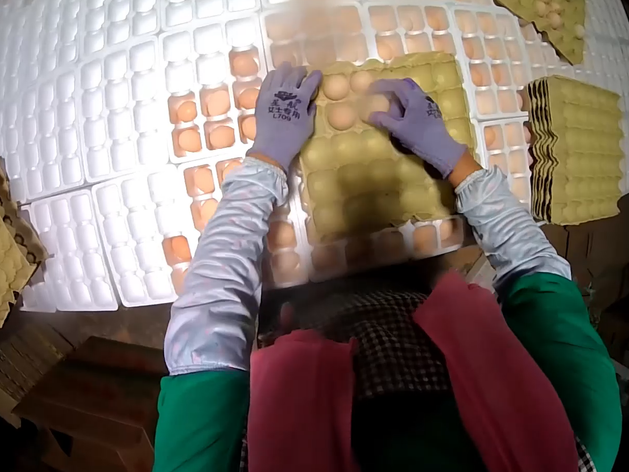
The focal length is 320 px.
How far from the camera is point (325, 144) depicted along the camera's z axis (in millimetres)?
477

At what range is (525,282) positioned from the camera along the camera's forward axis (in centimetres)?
31.7

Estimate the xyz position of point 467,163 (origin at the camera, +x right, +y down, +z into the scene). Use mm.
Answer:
(208, -93, 387)

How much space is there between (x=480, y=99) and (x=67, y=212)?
858mm

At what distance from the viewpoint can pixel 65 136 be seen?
463mm

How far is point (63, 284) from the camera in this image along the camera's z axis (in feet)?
1.671

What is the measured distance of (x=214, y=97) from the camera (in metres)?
0.502

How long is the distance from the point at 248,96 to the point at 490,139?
19.19 inches

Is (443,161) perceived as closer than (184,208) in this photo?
Yes

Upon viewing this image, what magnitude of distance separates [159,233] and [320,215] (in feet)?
0.935

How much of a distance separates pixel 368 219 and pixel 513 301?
0.289 metres

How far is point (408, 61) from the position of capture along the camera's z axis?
46.5 cm

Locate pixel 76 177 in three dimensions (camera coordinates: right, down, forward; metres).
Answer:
(-0.456, -0.099, 0.476)

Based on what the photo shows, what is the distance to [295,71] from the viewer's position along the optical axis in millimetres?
423

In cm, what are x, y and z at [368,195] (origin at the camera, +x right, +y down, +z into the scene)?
(9.0, -6.7, 52.6)

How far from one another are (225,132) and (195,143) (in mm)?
59

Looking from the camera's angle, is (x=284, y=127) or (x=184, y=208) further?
(x=184, y=208)

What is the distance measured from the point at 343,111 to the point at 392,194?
160 mm

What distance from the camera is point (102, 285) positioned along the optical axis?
1.744 ft

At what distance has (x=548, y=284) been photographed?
0.285 metres
